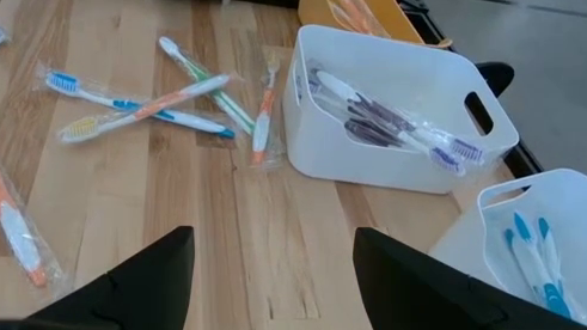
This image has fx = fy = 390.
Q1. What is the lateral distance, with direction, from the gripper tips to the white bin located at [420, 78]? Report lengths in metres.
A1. That's 0.191 metres right.

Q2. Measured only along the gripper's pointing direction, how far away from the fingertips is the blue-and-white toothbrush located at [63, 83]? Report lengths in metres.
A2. Around 0.287 metres to go.

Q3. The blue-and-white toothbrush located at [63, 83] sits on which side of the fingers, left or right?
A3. From what I can see, left.

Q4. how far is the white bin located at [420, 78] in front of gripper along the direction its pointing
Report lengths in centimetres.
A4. Roughly 34.2 centimetres.

